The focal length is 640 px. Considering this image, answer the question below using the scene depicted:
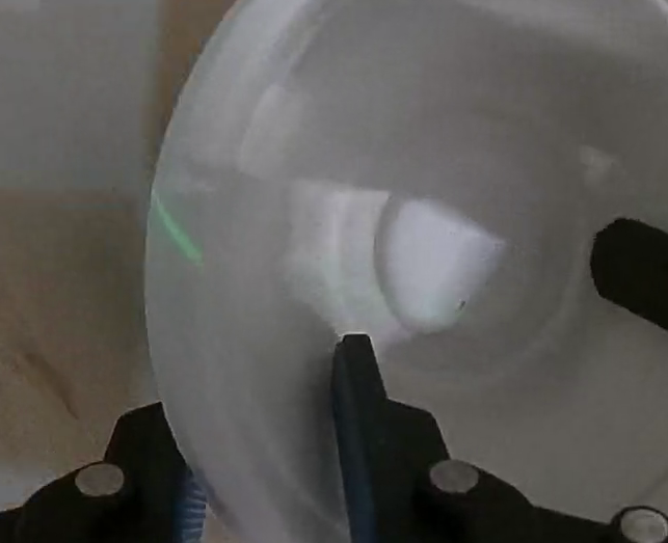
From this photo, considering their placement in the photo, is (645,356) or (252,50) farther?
(645,356)

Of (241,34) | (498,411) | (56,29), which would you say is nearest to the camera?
(241,34)

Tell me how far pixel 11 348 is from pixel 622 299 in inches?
5.22

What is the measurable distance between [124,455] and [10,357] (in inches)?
1.97

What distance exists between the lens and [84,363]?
12.6 centimetres

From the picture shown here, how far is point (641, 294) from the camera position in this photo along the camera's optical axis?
0.13 meters

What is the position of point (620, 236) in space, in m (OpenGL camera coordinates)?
(0.064, 0.006, -0.132)

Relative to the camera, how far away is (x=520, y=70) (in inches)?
4.78

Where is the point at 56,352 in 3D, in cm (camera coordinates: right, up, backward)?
(-5.7, -1.8, -12.4)

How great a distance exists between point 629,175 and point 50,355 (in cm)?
13.2

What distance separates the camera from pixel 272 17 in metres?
0.08

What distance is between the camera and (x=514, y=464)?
0.13 metres

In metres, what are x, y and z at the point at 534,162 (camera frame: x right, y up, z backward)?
(0.044, 0.023, -0.135)

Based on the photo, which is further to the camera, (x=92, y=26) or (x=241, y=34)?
(x=92, y=26)

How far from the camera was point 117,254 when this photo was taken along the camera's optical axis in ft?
0.41

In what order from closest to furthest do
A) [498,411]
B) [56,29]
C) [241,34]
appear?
[241,34] < [56,29] < [498,411]

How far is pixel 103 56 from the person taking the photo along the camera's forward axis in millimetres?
119

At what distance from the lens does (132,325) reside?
0.13 m

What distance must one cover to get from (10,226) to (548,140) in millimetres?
116

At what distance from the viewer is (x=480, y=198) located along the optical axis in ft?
0.44

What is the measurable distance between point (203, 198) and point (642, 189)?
0.10 meters

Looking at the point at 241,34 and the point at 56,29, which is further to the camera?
the point at 56,29

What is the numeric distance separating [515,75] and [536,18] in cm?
1.3
